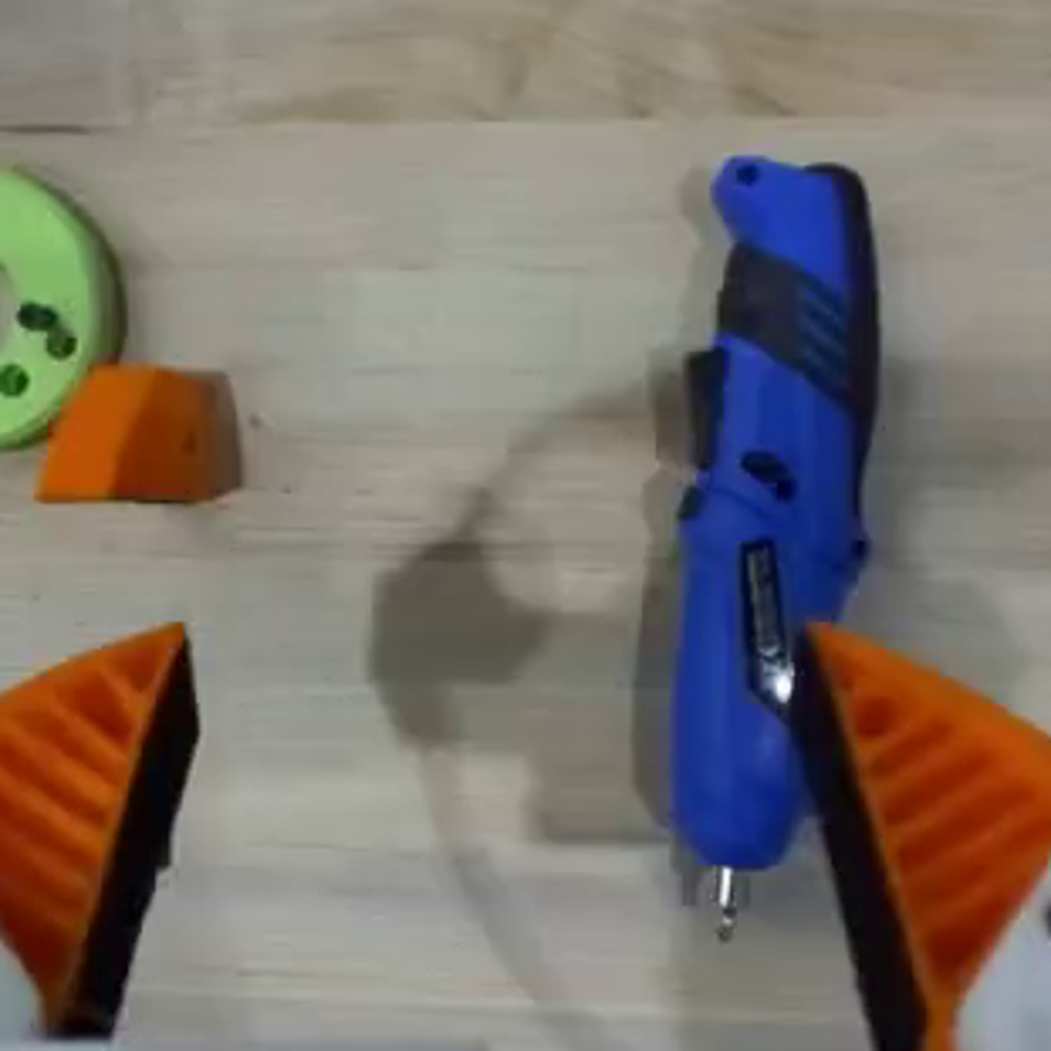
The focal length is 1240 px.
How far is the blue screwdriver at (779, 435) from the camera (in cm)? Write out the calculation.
Physical span: about 19.8 cm
Edges: (759, 868), (792, 166)
Span in pixels = sqrt((792 - 759)^2 + (868 - 166)^2) = 703 px
Depth = focal length * physical span / span in pixels = 1240 * 19.8 / 703 = 34.9 cm
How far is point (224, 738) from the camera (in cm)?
40.4
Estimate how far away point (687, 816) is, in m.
0.356
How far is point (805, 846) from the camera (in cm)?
39.1
